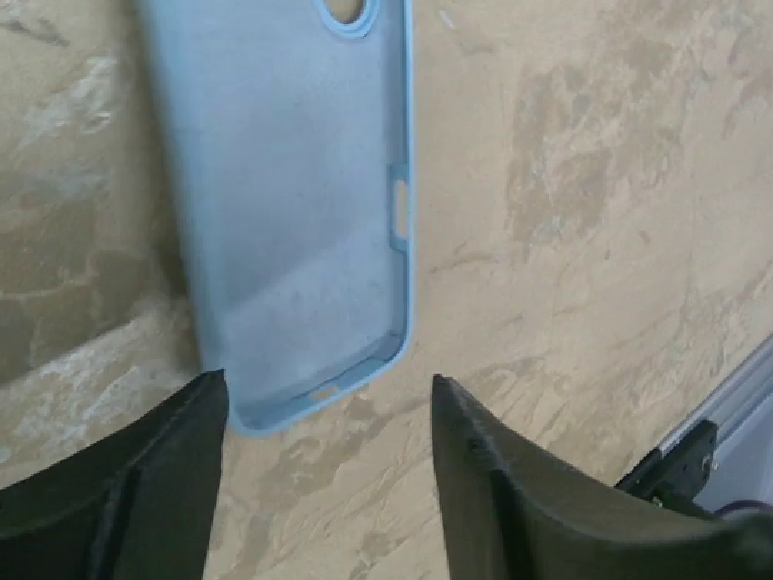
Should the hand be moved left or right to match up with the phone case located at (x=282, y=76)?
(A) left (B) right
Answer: A
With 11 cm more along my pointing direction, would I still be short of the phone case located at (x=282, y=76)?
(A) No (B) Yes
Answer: A
